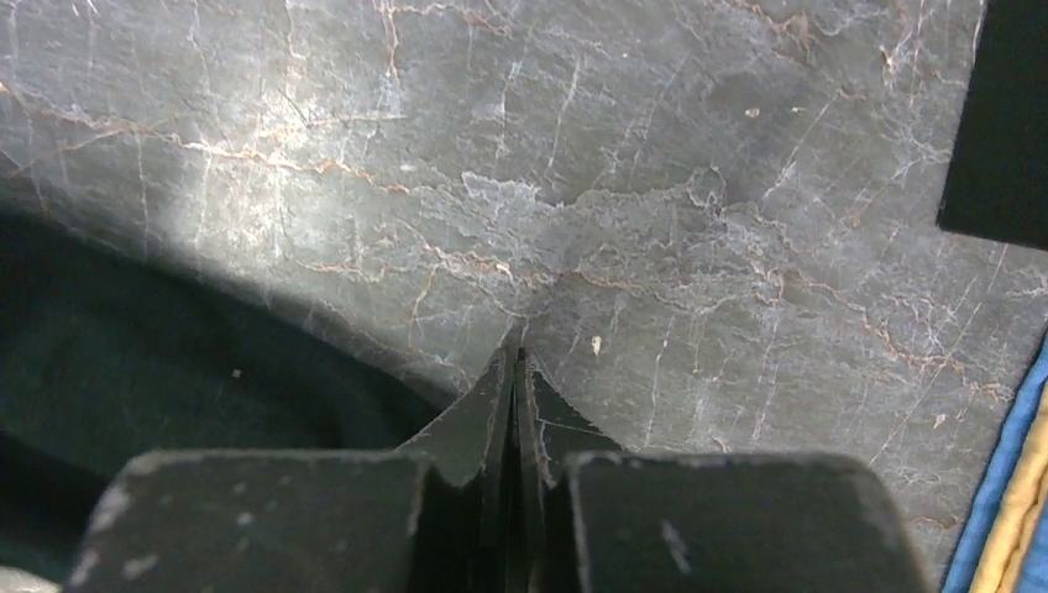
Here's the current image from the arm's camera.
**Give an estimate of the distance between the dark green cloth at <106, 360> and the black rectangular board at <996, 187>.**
around 9.2 in

